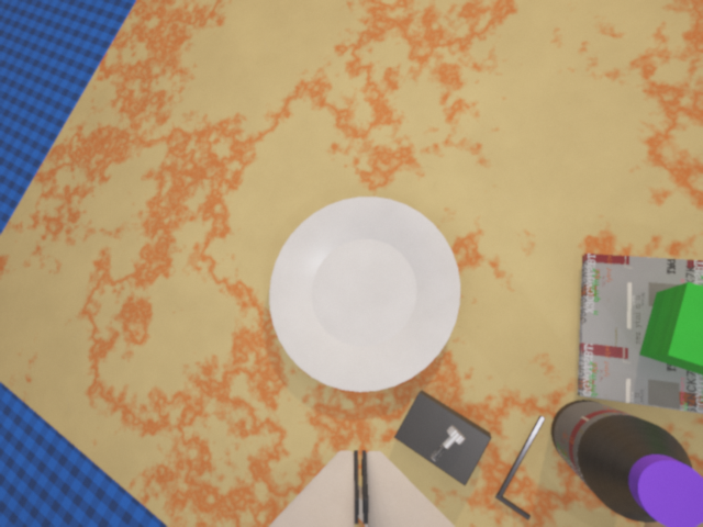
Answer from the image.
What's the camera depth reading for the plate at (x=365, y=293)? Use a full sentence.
The depth of the plate at (x=365, y=293) is 42.2 centimetres.

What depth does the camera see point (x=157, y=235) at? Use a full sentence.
The depth of point (x=157, y=235) is 50.5 centimetres.

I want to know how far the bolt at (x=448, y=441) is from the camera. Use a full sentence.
From the viewpoint of this photo, the bolt at (x=448, y=441) is 34.6 centimetres away.

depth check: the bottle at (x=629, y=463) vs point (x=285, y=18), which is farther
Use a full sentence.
Of the bottle at (x=629, y=463) and point (x=285, y=18), the more remote from the camera is point (x=285, y=18).

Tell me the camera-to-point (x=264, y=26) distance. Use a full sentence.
Point (x=264, y=26) appears at a camera distance of 52.6 centimetres.

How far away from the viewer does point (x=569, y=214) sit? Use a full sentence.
Point (x=569, y=214) lies at roughly 39.1 centimetres from the camera.

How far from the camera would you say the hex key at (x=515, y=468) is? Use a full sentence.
Relative to the camera, the hex key at (x=515, y=468) sits at a depth of 35.8 centimetres.

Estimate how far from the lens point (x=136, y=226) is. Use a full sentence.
The distance between the lens and point (x=136, y=226) is 51.6 centimetres.

